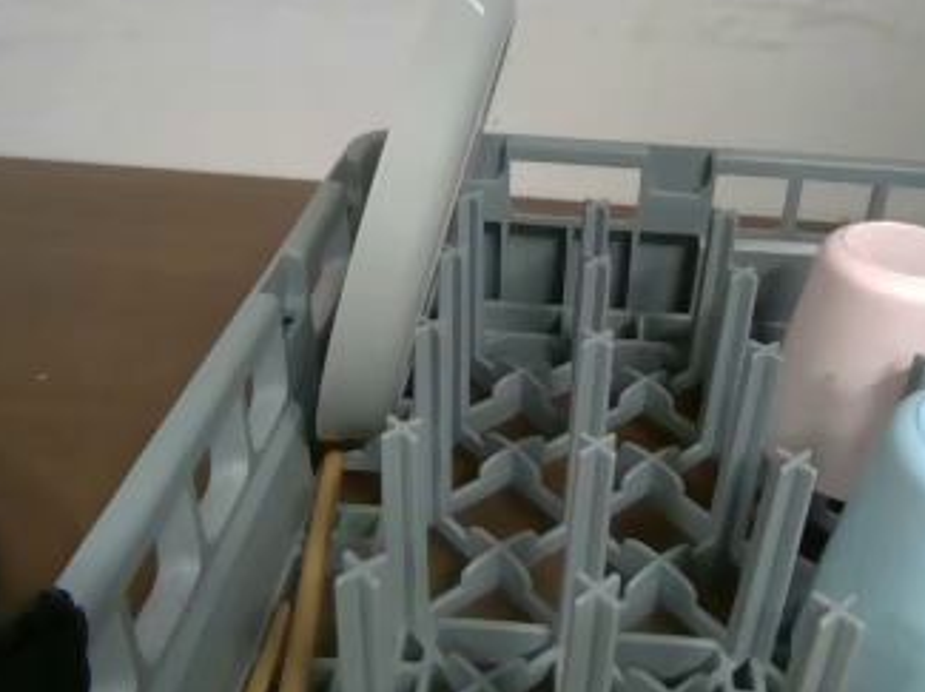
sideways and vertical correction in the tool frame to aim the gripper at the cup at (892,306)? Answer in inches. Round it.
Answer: It's 5 in to the right and 2 in down in the gripper's frame.
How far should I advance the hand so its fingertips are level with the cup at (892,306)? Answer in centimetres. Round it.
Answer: 21 cm.
